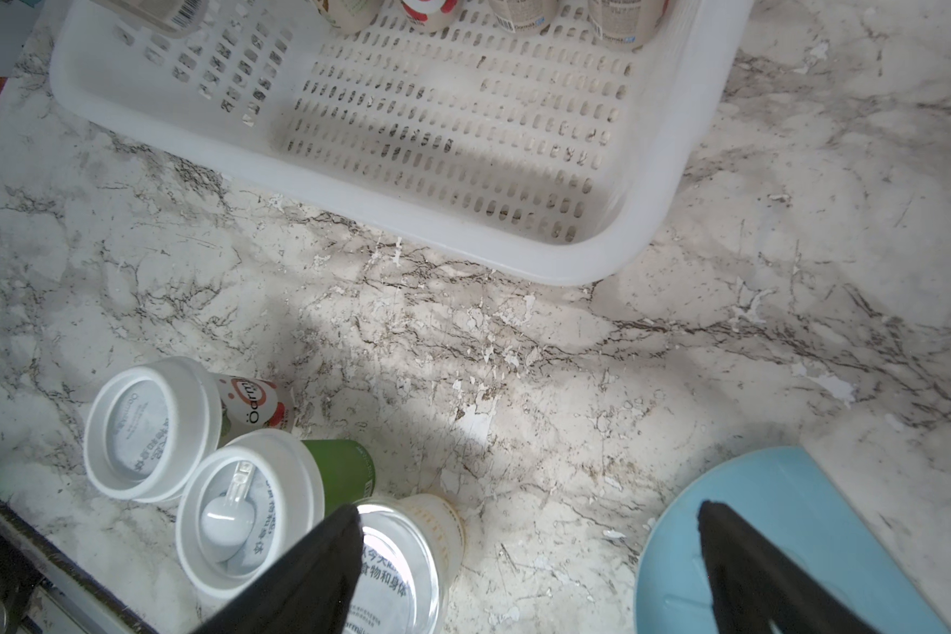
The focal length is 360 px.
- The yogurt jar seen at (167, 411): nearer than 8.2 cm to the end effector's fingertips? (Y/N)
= N
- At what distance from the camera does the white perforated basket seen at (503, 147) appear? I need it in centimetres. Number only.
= 25.3
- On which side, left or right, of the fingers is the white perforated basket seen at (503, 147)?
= left
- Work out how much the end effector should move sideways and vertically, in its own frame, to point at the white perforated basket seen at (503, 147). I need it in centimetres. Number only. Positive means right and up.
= [-1.5, 7.6]
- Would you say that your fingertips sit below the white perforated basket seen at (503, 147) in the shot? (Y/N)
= Y
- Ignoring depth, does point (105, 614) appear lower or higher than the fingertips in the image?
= lower
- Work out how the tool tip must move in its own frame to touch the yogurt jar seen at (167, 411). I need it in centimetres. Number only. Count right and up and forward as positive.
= [-18.3, -3.4, 8.4]
